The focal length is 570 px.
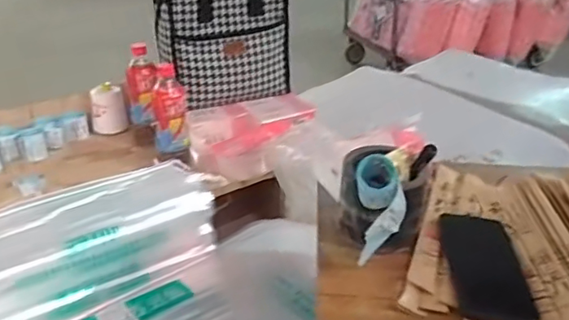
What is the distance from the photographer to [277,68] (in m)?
1.261

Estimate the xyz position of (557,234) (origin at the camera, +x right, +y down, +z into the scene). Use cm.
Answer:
(31.3, 8.6, 65.3)

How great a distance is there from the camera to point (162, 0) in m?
1.191

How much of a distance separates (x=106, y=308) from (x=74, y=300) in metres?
0.056

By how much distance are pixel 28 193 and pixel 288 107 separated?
549 millimetres

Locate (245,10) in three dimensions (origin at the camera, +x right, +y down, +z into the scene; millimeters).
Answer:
(-83, -319, 1212)

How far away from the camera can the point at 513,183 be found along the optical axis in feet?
2.507

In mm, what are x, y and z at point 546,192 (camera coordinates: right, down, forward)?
(335, 42, 727)

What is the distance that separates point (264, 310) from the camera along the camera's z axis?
1.095m

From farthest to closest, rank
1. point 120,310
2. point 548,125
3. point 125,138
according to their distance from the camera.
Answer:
1. point 548,125
2. point 125,138
3. point 120,310

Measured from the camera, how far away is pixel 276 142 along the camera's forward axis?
1.169m

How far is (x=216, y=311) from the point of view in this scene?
0.949 m

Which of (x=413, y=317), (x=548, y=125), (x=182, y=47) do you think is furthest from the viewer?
(x=548, y=125)

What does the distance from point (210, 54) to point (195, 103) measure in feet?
0.347

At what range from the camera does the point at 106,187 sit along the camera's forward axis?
1020 mm

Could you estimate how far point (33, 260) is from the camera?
0.857 metres

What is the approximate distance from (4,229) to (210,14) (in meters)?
0.574

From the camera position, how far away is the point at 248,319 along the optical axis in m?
1.114

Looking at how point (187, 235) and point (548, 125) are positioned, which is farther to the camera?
point (548, 125)

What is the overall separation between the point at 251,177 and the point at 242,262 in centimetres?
17.0

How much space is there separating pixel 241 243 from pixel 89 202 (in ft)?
1.004

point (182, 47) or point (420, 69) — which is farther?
point (420, 69)

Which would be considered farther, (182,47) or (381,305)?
(182,47)
